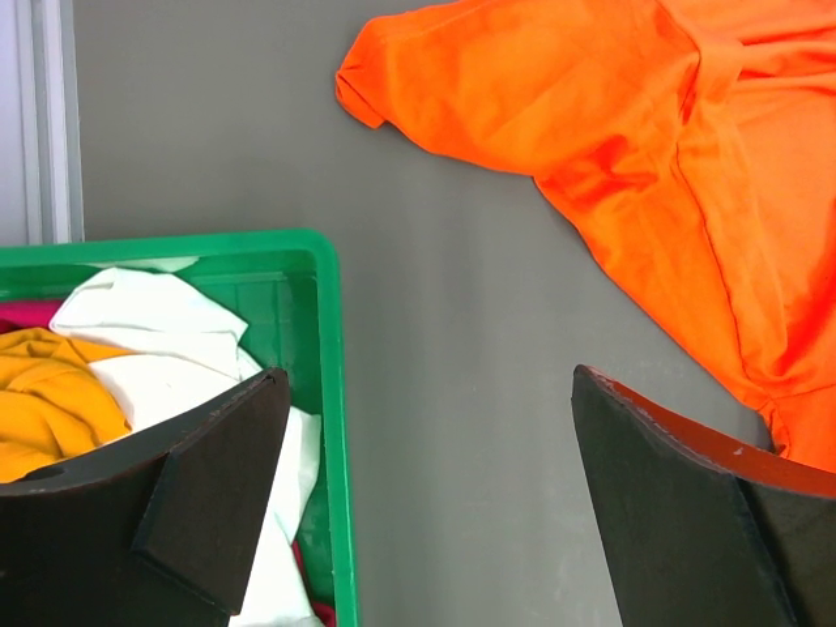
Is a small leftward camera yaw a good way to centre the bright orange cloth t-shirt at x=672, y=123?
=> no
For the bright orange cloth t-shirt at x=672, y=123 to come early in a sideways sweep across the picture, which side should the sweep start on, left or right?
=> right
